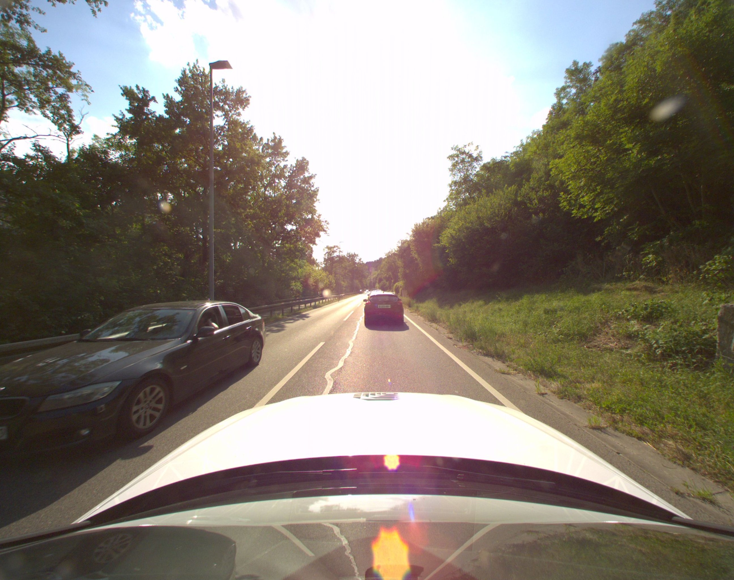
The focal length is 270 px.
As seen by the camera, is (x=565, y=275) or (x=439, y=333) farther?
(x=565, y=275)

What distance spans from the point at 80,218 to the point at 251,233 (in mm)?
8523

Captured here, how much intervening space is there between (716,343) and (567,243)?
9.69 meters

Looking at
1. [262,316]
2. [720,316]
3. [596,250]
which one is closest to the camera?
[720,316]

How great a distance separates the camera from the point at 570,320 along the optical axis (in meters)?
6.83

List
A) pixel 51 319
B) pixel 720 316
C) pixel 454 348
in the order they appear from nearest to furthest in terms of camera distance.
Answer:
pixel 720 316 → pixel 454 348 → pixel 51 319

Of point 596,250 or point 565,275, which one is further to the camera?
point 596,250

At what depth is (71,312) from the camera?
9.25m

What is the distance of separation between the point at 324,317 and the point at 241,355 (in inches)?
428

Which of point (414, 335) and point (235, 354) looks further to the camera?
point (414, 335)

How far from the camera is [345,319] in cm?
1486

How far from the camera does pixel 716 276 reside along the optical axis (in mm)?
5881

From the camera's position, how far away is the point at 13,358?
444cm

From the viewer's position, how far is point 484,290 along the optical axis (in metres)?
17.2

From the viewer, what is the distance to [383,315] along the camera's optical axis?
11.5 metres

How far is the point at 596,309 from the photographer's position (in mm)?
6882

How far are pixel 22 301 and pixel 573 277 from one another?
17.2 m

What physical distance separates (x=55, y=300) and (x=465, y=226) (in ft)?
57.6

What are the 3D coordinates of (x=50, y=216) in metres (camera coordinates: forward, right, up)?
(7.91, -9.27, 2.04)

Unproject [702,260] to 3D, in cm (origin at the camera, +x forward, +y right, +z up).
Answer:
(571, 688, 56)

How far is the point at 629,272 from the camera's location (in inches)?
324

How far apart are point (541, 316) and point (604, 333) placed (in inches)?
87.4

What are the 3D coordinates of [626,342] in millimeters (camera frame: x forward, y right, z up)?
(5179, 4791, -1009)
